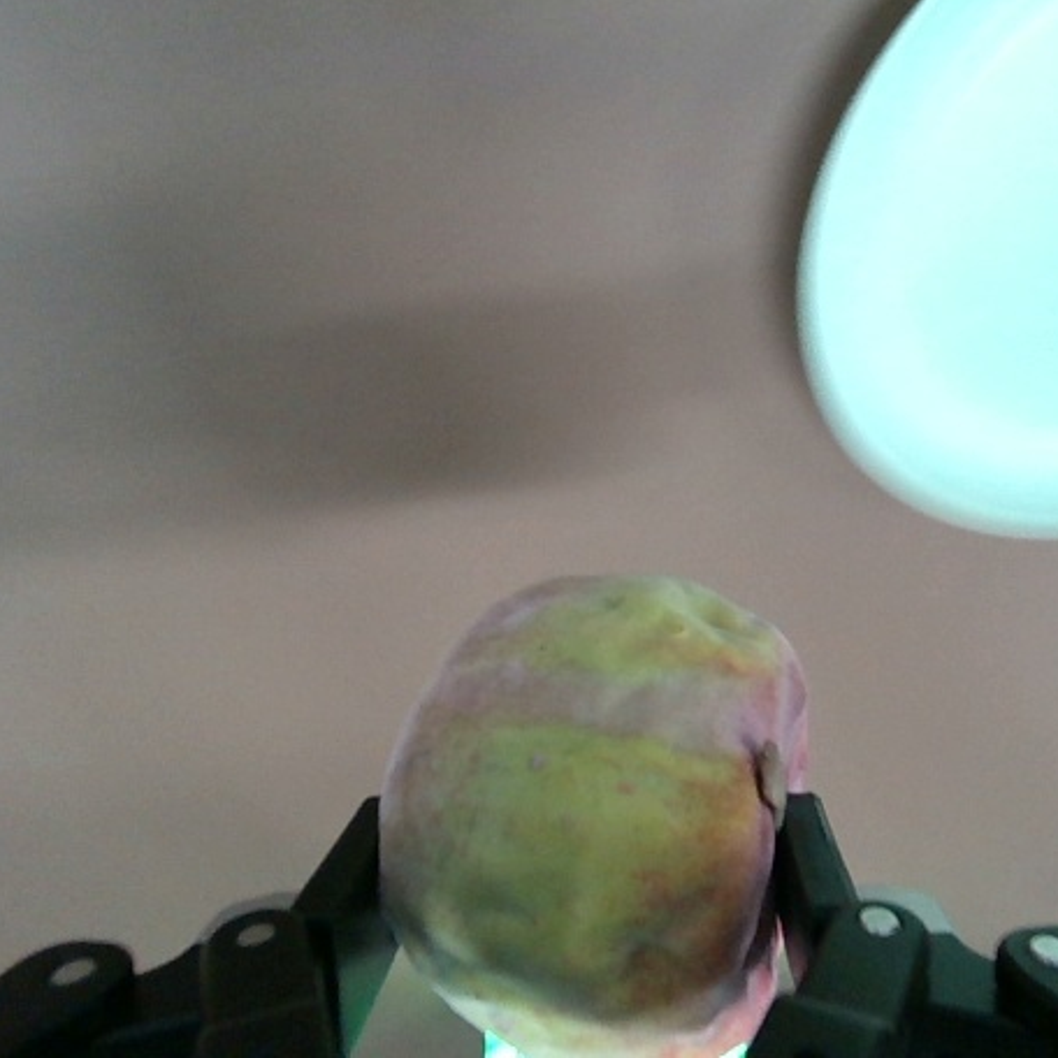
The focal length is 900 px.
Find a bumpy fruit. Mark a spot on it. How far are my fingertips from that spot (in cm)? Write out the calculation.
Where the fingertips would meet: at (591, 831), depth ≈ 16.4 cm
Bumpy fruit: at (595, 766), depth ≈ 11.4 cm
Ahead = object depth - fingertip depth = 11.4 - 16.4 = -5.0 cm
Right of the fingertips ≈ 0.4 cm
Down from the fingertips ≈ -2.6 cm
Straight-line distance = sqrt(ahead^2 + right^2 + down^2) = sqrt((-5.0)^2 + 0.4^2 + (-2.6)^2) = 5.6 cm
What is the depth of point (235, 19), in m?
0.236
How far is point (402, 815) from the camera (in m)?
0.122
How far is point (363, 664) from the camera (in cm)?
39.6
